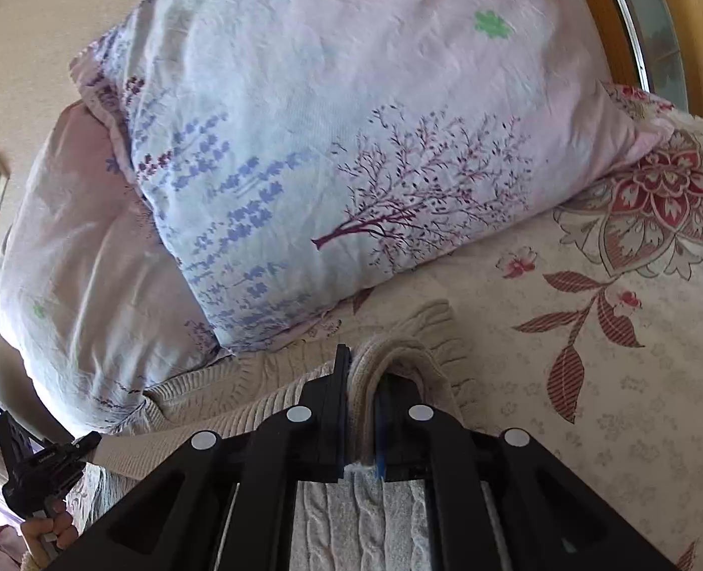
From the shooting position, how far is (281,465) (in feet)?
0.204

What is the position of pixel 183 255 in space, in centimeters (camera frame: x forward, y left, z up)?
(22.6, 13.7, 2.3)

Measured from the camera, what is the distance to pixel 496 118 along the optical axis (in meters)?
0.138

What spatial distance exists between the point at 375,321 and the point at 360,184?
0.093 m

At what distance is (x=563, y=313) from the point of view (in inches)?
5.37

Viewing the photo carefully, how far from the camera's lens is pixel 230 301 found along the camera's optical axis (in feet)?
0.743

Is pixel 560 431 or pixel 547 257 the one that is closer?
pixel 560 431

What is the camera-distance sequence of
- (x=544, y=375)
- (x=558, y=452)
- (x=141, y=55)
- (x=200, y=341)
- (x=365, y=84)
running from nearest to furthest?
(x=558, y=452)
(x=544, y=375)
(x=365, y=84)
(x=141, y=55)
(x=200, y=341)

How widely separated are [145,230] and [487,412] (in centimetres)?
30.9

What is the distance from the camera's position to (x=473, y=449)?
0.065 m

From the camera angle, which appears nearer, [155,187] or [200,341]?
[155,187]

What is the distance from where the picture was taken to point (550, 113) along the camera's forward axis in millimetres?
131

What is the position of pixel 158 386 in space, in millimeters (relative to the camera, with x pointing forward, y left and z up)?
(296, 224, -119)

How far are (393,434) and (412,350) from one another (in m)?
0.043

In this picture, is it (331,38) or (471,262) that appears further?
(471,262)

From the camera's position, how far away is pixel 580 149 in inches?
5.48

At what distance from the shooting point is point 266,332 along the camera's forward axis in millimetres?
247

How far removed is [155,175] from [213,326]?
0.144 m

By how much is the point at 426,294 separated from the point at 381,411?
5.07 inches

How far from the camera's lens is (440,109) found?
142 millimetres

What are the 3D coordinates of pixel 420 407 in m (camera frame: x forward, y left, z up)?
(0.082, -0.019, -0.035)

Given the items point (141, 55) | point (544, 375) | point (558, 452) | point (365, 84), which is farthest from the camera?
point (141, 55)

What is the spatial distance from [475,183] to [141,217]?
0.286 metres
